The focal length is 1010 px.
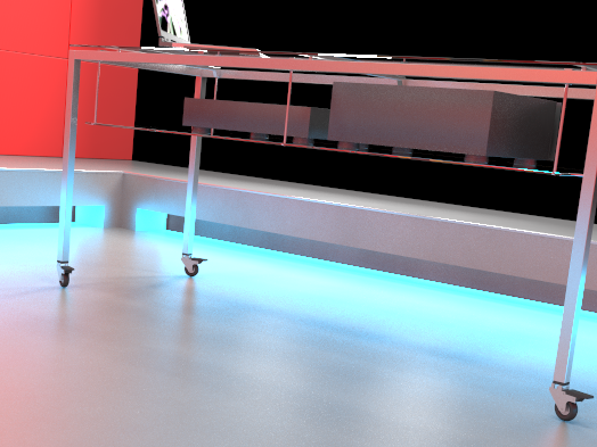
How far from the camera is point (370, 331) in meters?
2.70

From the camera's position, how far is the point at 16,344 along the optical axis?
217 cm

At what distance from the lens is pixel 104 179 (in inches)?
174

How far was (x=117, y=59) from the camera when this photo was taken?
8.98 ft

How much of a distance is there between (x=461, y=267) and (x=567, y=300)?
1.73 metres

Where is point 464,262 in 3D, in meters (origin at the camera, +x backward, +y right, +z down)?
(-3.49, 0.57, 0.13)

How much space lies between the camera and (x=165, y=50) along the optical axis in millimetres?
2663

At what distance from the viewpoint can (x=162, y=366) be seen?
6.88 feet

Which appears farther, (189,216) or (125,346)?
(189,216)

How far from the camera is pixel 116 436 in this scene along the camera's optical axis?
1.61m

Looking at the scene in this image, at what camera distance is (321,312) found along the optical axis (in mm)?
2920

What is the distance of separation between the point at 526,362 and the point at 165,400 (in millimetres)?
1049

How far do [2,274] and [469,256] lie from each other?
155 centimetres

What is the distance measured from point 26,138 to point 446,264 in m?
2.36

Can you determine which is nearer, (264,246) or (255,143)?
(264,246)

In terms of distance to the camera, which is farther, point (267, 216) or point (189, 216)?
point (267, 216)

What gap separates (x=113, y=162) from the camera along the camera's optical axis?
5.27 m

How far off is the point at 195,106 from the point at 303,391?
1051 mm

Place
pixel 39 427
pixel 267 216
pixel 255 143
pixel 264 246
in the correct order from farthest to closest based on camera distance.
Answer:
pixel 255 143 > pixel 264 246 > pixel 267 216 > pixel 39 427

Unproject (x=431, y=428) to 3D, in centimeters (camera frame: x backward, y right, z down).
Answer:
(-185, 24, 38)

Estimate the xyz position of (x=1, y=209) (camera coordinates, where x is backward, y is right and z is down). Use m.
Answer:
(-4.24, -1.26, -0.06)

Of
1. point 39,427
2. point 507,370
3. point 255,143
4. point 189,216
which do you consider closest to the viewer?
point 39,427

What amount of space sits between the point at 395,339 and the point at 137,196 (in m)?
2.11
